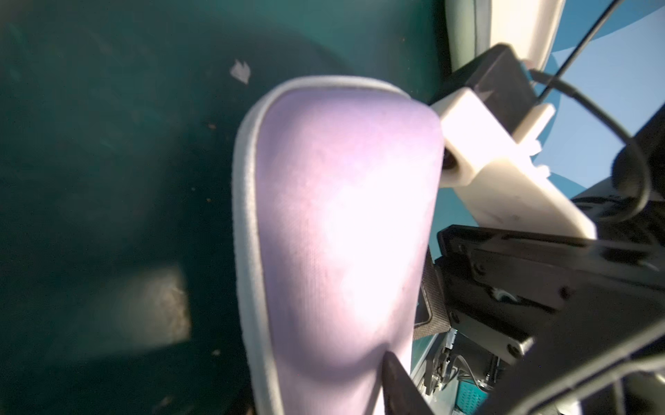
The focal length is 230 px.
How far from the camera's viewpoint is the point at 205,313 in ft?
0.245

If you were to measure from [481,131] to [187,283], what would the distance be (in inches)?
4.40

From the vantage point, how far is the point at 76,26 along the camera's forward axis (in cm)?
4.5

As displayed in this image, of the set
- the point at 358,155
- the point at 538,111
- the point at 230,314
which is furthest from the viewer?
the point at 538,111

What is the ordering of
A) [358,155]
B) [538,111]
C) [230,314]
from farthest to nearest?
[538,111], [230,314], [358,155]

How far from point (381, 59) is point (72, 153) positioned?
0.130 m

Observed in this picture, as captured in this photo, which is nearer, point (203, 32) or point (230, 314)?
point (203, 32)

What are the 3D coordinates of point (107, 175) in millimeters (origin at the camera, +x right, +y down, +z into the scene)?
(-49, -11, 52)

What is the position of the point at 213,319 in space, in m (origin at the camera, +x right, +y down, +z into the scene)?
(-0.038, 0.029, 0.077)

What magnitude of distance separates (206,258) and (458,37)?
19.8 cm

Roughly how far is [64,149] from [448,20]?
21.0 cm

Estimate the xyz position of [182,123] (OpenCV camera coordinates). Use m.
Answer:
(-0.038, -0.025, 0.061)

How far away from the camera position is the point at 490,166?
9.3 centimetres

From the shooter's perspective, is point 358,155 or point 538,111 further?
point 538,111

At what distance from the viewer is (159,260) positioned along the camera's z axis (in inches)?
2.47

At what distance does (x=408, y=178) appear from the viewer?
2.59 inches

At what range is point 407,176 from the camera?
0.216 ft

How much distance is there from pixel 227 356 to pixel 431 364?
34.7 centimetres

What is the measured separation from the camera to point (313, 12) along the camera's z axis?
0.086 m

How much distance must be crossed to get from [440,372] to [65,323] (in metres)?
0.425

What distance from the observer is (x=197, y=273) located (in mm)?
71

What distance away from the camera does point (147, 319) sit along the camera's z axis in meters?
0.063

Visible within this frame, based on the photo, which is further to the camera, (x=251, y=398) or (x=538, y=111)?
(x=538, y=111)
